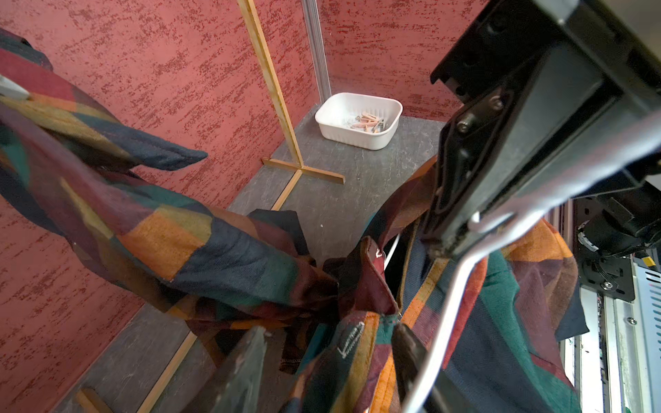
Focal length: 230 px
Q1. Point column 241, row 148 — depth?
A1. around 64.0 cm

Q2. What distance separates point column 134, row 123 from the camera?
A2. around 41.8 cm

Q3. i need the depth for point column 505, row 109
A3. around 9.0 cm

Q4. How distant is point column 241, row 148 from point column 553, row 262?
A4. around 64.6 cm

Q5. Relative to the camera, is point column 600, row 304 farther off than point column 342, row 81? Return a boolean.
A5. false

